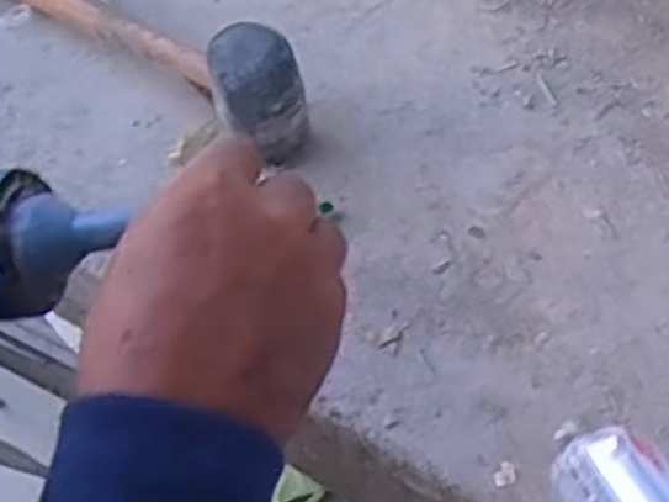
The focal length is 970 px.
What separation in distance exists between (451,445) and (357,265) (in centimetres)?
14.1

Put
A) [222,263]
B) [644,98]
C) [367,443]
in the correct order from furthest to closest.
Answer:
[644,98], [367,443], [222,263]

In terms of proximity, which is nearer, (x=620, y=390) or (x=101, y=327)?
(x=101, y=327)

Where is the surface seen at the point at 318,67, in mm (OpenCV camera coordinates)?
(-12, -143, 752)

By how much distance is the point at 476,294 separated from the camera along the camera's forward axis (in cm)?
64.2

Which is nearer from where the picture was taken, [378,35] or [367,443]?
[367,443]

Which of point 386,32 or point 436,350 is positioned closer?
point 436,350

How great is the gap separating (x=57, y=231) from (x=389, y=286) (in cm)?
29.3

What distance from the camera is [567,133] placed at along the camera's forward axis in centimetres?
71.2

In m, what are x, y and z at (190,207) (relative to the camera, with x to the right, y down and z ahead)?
(-0.044, -0.013, 0.296)

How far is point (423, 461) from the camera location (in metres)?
0.584

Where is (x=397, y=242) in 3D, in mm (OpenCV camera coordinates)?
(44, -6, 668)

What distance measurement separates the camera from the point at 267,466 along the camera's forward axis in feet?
0.943

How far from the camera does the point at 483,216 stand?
675mm

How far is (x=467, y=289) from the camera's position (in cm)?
64.4

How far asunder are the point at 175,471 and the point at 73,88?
55.5 centimetres

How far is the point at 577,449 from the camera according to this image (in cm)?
38.6

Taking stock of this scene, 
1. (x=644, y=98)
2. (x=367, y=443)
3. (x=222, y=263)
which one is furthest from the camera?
(x=644, y=98)

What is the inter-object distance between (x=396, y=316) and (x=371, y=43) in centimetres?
25.0

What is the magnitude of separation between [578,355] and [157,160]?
1.085 ft

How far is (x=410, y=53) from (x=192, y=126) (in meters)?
0.182

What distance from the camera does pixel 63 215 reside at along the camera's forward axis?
1.314ft

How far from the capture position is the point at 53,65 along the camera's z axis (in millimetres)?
768
